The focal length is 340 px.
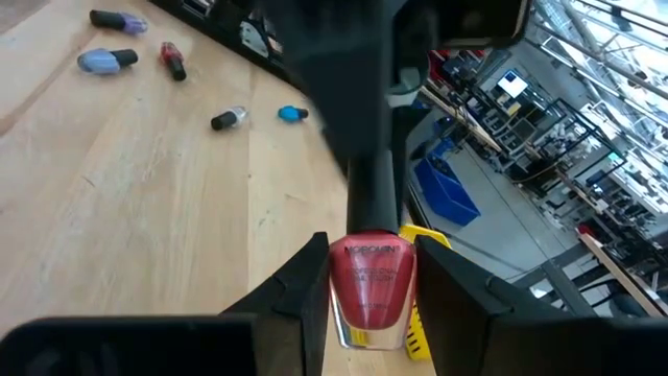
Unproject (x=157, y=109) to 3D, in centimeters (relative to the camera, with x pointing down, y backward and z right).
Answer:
(-8.4, -35.0, -18.6)

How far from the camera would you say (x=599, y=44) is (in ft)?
14.96

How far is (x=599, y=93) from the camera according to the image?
15.757ft

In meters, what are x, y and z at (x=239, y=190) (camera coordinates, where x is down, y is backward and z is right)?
(0.001, -0.347, -0.099)

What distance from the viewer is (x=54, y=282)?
19.4cm

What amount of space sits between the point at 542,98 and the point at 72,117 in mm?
5875

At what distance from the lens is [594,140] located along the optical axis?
4.94m

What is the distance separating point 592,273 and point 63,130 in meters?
3.06

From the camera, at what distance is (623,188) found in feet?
15.64

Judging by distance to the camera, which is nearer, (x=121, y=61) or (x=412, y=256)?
(x=412, y=256)

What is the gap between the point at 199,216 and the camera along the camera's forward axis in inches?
11.50

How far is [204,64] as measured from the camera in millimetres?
476

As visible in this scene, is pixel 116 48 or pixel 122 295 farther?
pixel 116 48

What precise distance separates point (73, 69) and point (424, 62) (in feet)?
1.07

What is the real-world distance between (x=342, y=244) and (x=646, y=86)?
6.08 m

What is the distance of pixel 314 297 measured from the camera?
0.07 metres

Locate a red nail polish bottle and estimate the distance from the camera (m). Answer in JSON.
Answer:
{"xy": [372, 284], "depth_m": 0.089}

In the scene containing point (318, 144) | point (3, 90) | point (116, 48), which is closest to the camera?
point (3, 90)
